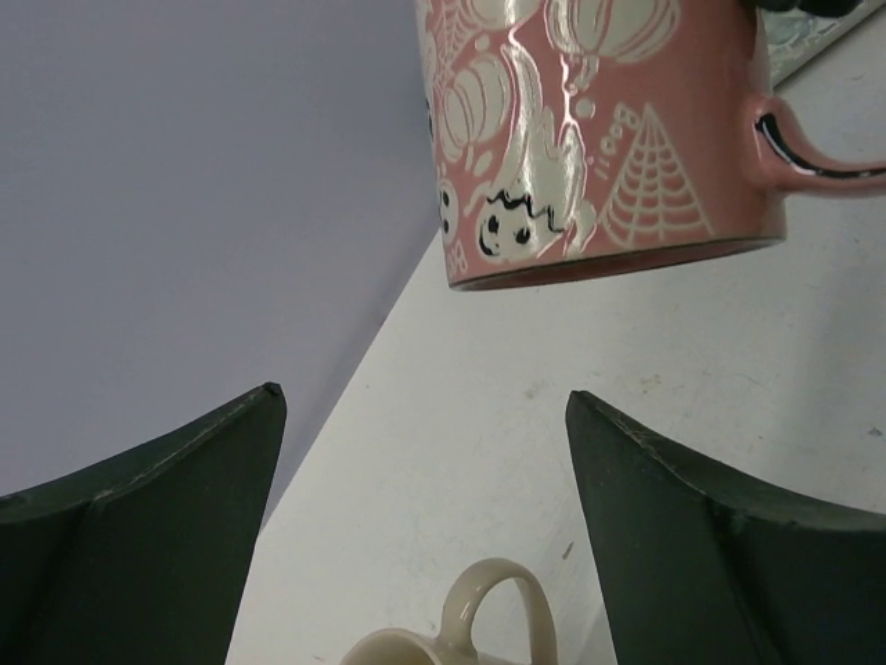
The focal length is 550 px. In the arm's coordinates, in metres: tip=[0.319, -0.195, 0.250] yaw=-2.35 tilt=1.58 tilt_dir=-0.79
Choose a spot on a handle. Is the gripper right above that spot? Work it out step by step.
Handle: at (485, 575)
Where the gripper would land: (730, 590)
Gap right in the picture ≈ -0.074 m
Gap up in the picture ≈ -0.004 m
Picture right, in the arm's axes = (cos(yaw), sin(yaw)) = (cos(-2.35), sin(-2.35)) = (-0.703, -0.711)
Picture up, in the arm's axes = (-sin(yaw), cos(yaw)) = (0.711, -0.703)
Move = gap right · picture right + gap up · picture up = -0.074 · (-0.703, -0.711) + (-0.004) · (0.711, -0.703) = (0.049, 0.055) m
Goal = tip + move = (0.319, -0.195) + (0.049, 0.055) = (0.368, -0.140) m
Length of the move = √(0.049² + 0.055²) = 0.074 m
Lined up (within 0.02 m)? 0.074 ≥ 0.02, so no
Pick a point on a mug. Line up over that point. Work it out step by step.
Mug: at (613, 137)
Where the gripper would land: (730, 590)
Gap right in the picture ≈ 0.076 m (as if seen from straight overhead; perspective puts the point's pixel left of the landing spot)
Gap up in the picture ≈ 0.014 m
Picture right, in the arm's axes = (cos(yaw), sin(yaw)) = (cos(-2.35), sin(-2.35)) = (-0.703, -0.711)
Picture up, in the arm's axes = (-sin(yaw), cos(yaw)) = (0.711, -0.703)
Move = gap right · picture right + gap up · picture up = 0.076 · (-0.703, -0.711) + 0.014 · (0.711, -0.703) = (-0.043, -0.064) m
Goal = tip + move = (0.319, -0.195) + (-0.043, -0.064) = (0.276, -0.259) m
Length of the move = √((-0.043)² + (-0.064)²) = 0.077 m
Lined up already (within 0.02 m)? 0.077 ≥ 0.02, so no
